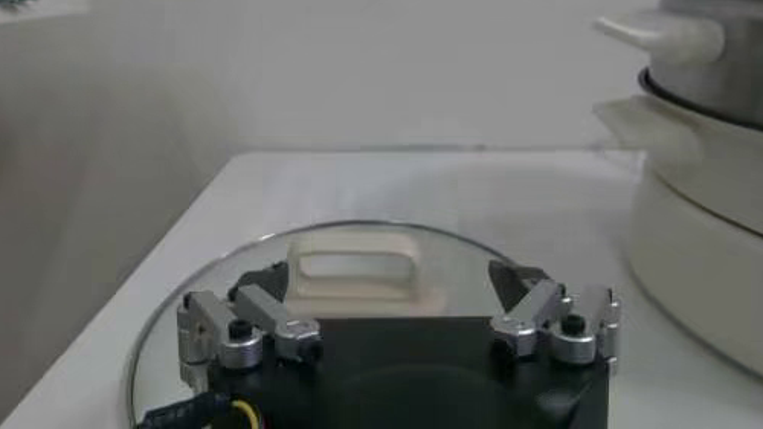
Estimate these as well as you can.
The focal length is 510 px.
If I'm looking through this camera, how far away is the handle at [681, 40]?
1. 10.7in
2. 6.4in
1
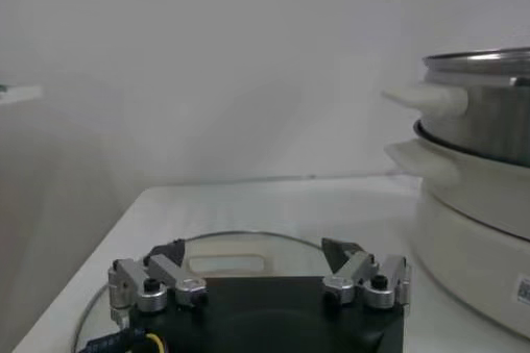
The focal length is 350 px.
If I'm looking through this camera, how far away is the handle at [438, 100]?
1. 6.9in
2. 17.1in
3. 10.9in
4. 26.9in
3
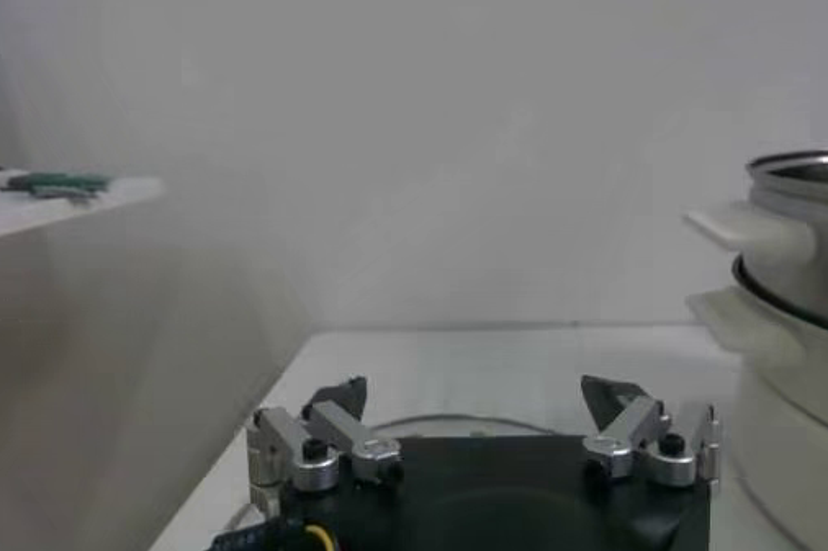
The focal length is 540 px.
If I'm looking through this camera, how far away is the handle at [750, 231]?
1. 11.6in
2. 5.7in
1
